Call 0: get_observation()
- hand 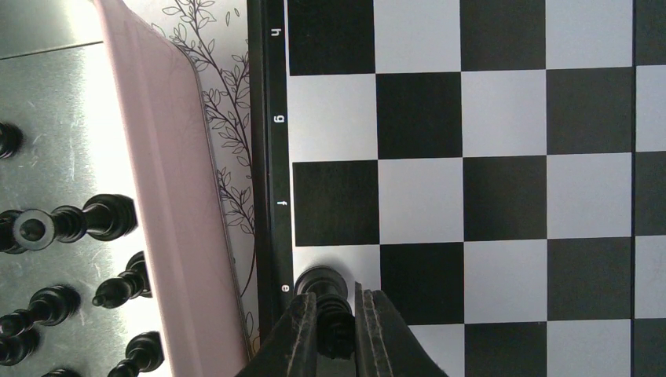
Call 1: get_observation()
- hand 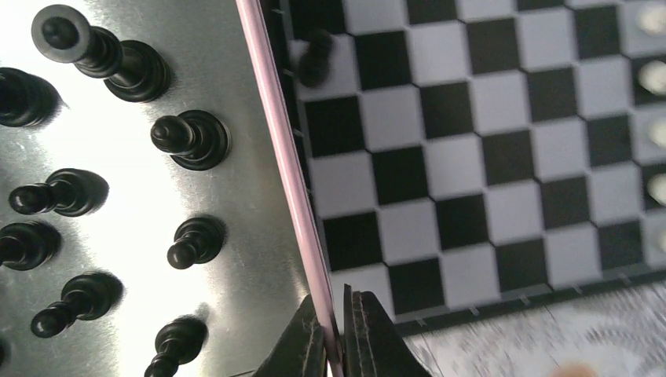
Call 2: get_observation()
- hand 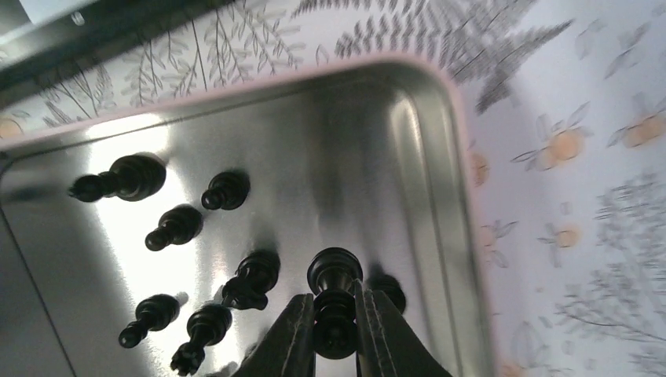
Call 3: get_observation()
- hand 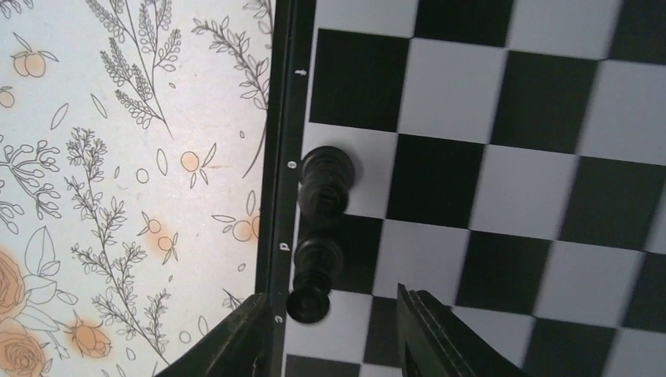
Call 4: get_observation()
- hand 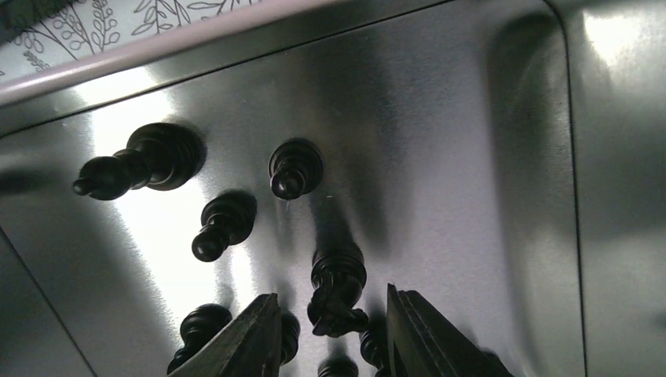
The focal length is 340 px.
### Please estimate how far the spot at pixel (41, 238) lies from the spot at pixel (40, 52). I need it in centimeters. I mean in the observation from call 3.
8.2 cm.

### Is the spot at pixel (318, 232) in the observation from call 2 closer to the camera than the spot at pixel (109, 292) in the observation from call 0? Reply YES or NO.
NO.

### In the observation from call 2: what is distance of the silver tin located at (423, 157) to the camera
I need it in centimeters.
14.3 cm.

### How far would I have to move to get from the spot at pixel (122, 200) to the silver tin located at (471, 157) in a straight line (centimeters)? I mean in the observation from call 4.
10.9 cm.

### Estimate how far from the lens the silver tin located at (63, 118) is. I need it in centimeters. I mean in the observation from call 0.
13.7 cm.

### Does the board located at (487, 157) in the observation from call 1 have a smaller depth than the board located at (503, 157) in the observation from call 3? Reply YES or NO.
NO.

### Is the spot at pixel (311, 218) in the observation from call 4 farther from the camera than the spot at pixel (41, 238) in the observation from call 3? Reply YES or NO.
NO.

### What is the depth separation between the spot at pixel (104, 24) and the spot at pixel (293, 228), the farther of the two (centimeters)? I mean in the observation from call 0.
4.3 cm.

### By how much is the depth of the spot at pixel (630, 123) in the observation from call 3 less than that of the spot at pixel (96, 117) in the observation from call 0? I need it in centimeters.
2.5 cm.

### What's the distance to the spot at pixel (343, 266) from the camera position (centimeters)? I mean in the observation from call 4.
10.6 cm.

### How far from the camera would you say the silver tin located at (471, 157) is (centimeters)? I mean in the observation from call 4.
10.2 cm.

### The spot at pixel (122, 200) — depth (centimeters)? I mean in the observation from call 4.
10.6 cm.

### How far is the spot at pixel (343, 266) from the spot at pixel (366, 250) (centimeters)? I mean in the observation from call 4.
1.0 cm.

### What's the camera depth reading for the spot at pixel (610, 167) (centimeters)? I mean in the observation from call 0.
12.5 cm.

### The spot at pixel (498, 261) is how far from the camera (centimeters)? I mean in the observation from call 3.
12.7 cm.

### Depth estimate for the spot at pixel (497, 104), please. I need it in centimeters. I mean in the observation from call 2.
14.0 cm.

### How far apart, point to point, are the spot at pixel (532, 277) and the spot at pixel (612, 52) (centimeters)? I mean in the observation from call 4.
7.3 cm.

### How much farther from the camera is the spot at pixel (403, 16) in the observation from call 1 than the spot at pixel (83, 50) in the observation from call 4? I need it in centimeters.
8.7 cm.

